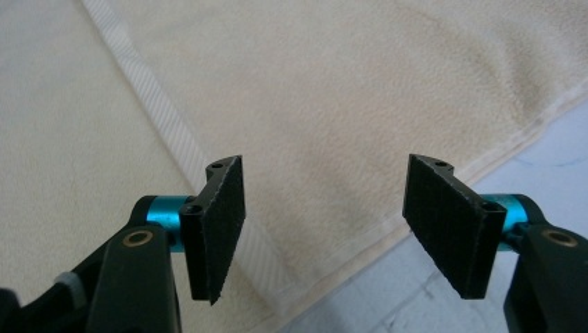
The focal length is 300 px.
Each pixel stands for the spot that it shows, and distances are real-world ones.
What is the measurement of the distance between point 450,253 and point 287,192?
0.09 metres

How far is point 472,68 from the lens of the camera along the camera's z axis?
0.19 metres

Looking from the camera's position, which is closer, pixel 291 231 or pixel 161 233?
pixel 161 233

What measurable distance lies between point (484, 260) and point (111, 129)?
18.6 cm

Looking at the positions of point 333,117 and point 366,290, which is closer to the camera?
point 366,290

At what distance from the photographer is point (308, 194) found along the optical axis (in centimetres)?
15.2

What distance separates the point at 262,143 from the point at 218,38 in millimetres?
92

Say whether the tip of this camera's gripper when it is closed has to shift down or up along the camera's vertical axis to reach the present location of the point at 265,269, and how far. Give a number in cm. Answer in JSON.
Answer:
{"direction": "down", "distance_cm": 4.0}

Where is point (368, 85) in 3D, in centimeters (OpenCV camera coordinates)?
(4.6, -5.0, 18.5)

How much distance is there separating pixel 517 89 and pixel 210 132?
18.6 centimetres

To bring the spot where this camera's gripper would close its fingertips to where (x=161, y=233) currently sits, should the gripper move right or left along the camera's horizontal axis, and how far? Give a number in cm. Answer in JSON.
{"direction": "left", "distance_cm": 3.8}

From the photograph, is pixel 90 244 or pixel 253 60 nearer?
pixel 90 244

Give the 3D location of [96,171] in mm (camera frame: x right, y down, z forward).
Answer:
(-105, 3, 160)

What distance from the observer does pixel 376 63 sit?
0.19 meters

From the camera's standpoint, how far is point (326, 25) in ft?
0.69

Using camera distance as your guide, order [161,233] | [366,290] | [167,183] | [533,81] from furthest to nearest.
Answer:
[533,81] → [167,183] → [366,290] → [161,233]

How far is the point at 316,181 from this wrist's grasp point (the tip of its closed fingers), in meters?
0.04

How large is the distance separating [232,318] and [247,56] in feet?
0.51

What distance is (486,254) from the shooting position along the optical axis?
2.71 inches

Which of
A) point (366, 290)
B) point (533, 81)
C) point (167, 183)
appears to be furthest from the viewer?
point (533, 81)

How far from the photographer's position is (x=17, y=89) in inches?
7.43

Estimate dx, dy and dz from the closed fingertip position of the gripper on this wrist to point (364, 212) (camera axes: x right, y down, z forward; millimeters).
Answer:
(26, 16, 35)

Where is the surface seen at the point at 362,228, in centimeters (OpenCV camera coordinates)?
(3.3, 3.0, 14.4)

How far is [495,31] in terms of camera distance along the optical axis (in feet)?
0.67

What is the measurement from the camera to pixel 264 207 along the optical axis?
0.491 ft

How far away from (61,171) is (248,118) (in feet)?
0.34

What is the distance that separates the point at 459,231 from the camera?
7.4 centimetres
